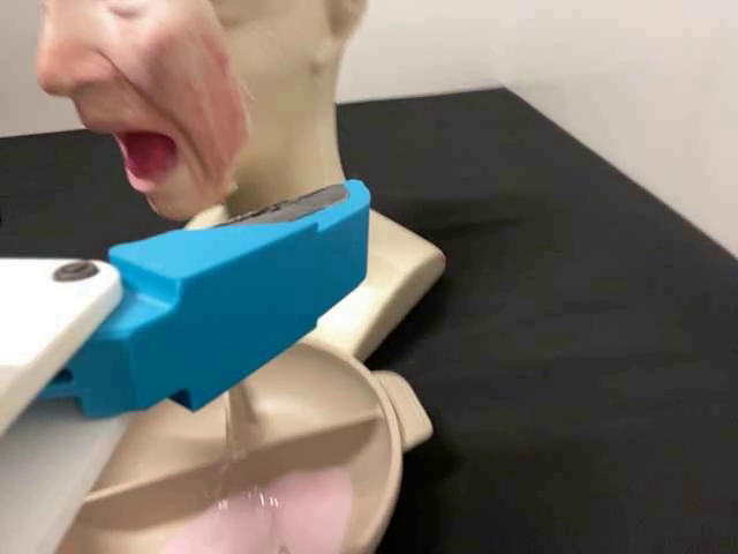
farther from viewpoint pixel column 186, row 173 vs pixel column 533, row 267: pixel column 533, row 267
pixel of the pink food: column 288, row 508
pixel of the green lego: No green lego visible
